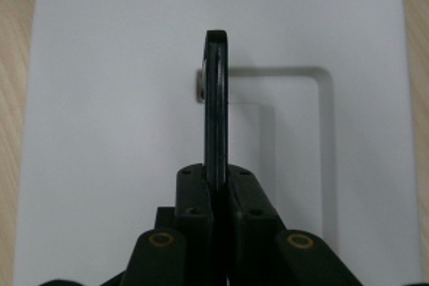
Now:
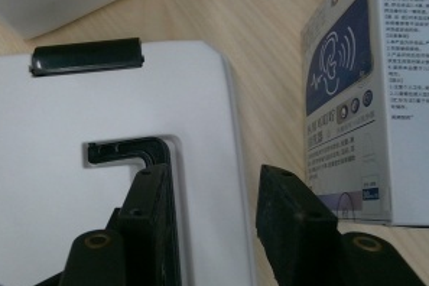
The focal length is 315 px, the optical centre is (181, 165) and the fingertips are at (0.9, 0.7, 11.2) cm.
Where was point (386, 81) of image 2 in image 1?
out of view
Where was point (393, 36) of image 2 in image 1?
out of view
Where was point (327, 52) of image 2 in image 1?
out of view
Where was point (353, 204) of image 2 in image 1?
out of view
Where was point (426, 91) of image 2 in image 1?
out of view
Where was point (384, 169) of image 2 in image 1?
out of view
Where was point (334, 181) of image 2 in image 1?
out of view
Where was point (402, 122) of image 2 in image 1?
out of view
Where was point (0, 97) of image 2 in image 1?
[96, 4]
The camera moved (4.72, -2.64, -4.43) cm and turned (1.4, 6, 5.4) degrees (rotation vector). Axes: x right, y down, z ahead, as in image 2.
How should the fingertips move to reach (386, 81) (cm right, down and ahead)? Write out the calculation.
Same point in image 1: out of view, so can't triangulate
Estimated depth: about 13.1 cm
Right of the camera = (x - centre x) * depth / focal length = (386 - 181) * 13.1 / 315 = 8.5 cm
Down from the camera = (y - centre y) * depth / focal length = (81 - 165) * 13.1 / 315 = -3.5 cm
Offset = (right, down, depth) - fingertips = (8.5, -3.5, 13.1) - (0.9, 0.7, 11.2) = (7.6, -4.2, 1.9) cm
Would the fingertips close on that exact spot? no
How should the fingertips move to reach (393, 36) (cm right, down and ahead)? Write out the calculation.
Same point in image 1: out of view, so can't triangulate
Estimated depth: about 13.4 cm
Right of the camera = (x - centre x) * depth / focal length = (393 - 181) * 13.4 / 315 = 9.0 cm
Down from the camera = (y - centre y) * depth / focal length = (36 - 165) * 13.4 / 315 = -5.5 cm
Offset = (right, down, depth) - fingertips = (9.0, -5.5, 13.4) - (0.9, 0.7, 11.2) = (8.1, -6.2, 2.2) cm
Would the fingertips close on that exact spot? no
